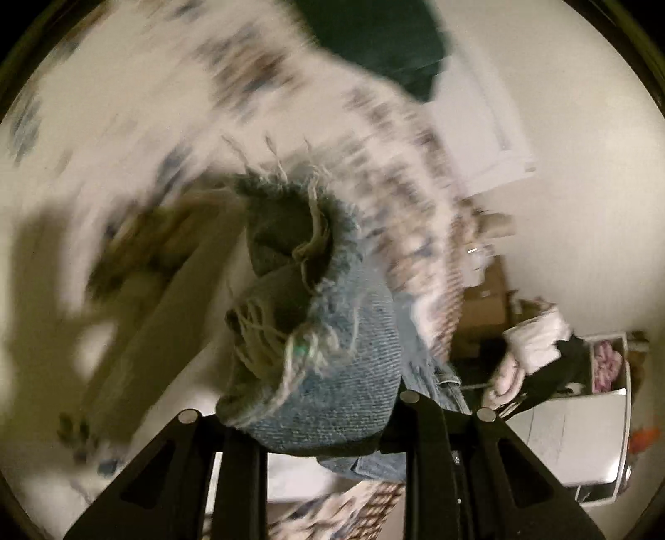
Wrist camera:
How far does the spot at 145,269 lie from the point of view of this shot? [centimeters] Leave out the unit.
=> 22.5
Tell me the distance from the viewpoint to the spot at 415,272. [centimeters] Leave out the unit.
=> 69.1
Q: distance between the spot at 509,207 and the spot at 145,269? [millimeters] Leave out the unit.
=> 1879
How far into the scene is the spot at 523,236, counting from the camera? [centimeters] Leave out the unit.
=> 147.3
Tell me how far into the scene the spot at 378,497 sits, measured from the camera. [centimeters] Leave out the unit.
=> 46.1
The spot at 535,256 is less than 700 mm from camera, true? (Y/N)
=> N
